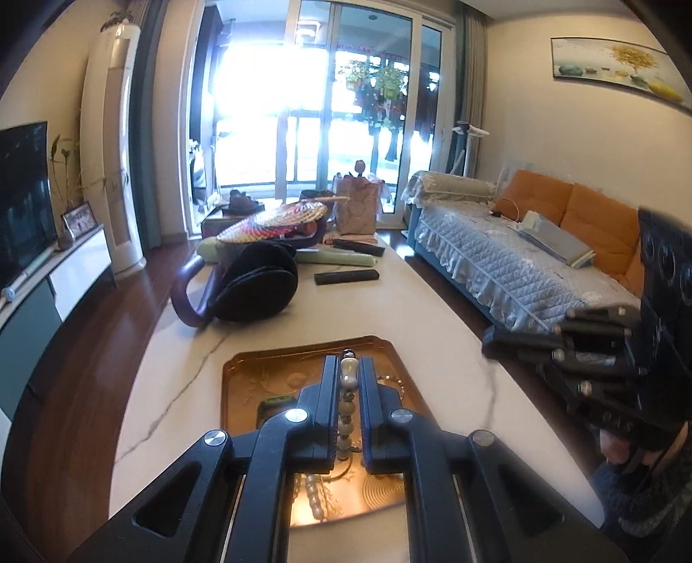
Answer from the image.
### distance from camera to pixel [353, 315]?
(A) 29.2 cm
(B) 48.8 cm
B

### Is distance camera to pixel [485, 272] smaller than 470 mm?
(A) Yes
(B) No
B

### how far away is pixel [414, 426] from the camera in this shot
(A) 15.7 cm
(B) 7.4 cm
B

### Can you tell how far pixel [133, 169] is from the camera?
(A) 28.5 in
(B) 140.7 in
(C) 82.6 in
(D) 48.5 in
D

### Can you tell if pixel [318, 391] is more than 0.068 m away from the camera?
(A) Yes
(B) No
A

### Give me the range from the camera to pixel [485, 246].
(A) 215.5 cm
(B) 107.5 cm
B

